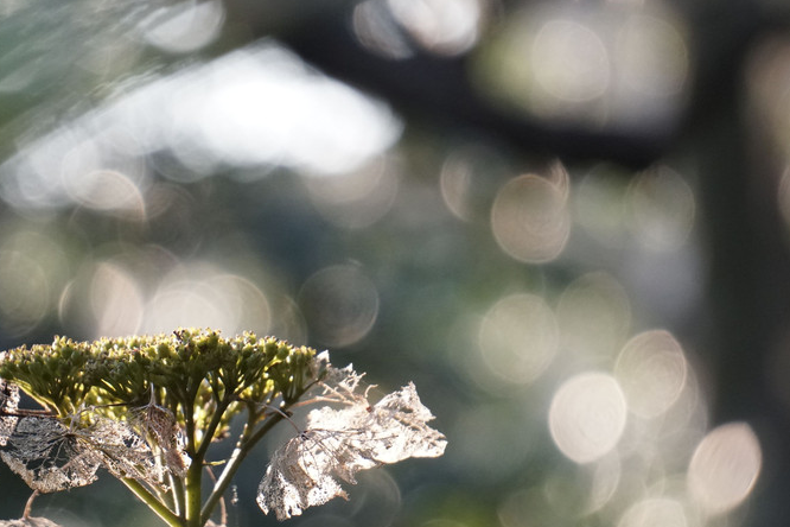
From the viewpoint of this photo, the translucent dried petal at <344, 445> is 30.4 centimeters away.
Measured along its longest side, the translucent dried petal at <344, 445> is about 4.3 centimeters.
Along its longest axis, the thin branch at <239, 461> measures 3.0 centimeters.
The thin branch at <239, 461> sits 29.1 centimeters from the camera.
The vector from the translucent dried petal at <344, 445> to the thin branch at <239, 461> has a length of 2.7 centimeters.
